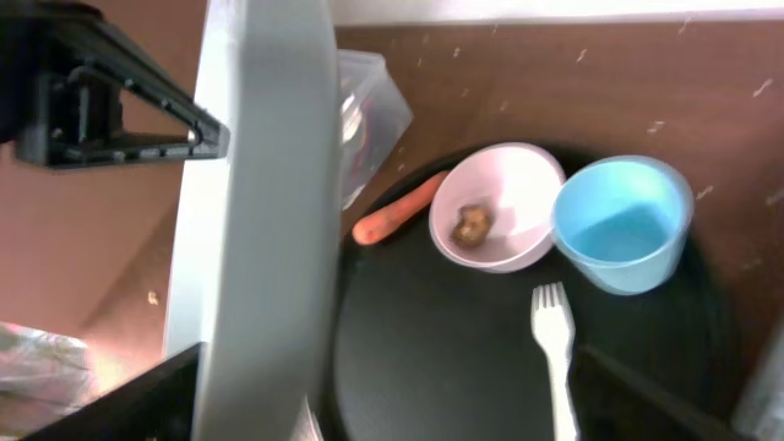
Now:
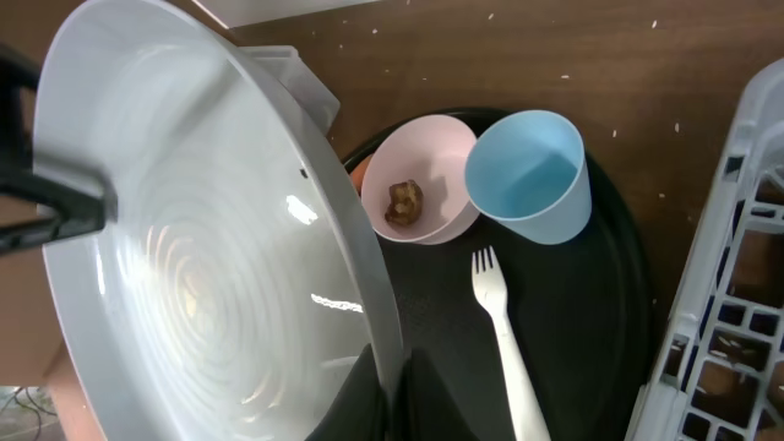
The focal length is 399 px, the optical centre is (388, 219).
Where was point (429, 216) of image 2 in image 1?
[494, 243]
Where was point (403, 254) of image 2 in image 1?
[461, 276]
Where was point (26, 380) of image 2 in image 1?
[59, 328]
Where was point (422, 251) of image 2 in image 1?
[481, 277]
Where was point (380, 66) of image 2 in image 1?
[459, 87]
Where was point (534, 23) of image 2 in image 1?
[628, 70]
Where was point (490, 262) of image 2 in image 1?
[558, 299]
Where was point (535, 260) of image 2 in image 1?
[603, 306]
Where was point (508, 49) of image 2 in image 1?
[597, 91]
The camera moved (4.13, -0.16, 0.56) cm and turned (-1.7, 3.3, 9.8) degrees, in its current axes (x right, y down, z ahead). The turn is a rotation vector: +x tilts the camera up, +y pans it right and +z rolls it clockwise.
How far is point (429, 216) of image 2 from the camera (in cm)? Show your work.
In image 1: (494, 243)
Lens distortion: small
Corrected for the turn = (494, 243) rotated by (1.7, -3.3, -9.8) degrees = (471, 215)
Parallax in x = 471 - 429 = 42 px
Pixels from centre = 471 - 388 = 83 px
Depth = (focal length * move right - pixels from centre * move ahead) / parallax = (399 * 4.13 - 83 * 0.56) / 42 = (1647.87 - 46.48) / 42 = 1601.39 / 42 = 38.1 cm
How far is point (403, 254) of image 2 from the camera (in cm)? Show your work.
In image 1: (461, 276)
Lens distortion: small
Corrected for the turn = (461, 276) rotated by (1.7, -3.3, -9.8) degrees = (445, 252)
Parallax in x = 445 - 403 = 42 px
Pixels from centre = 445 - 388 = 57 px
Depth = (focal length * move right - pixels from centre * move ahead) / parallax = (399 * 4.13 - 57 * 0.56) / 42 = (1647.87 - 31.92) / 42 = 1615.95 / 42 = 38.5 cm
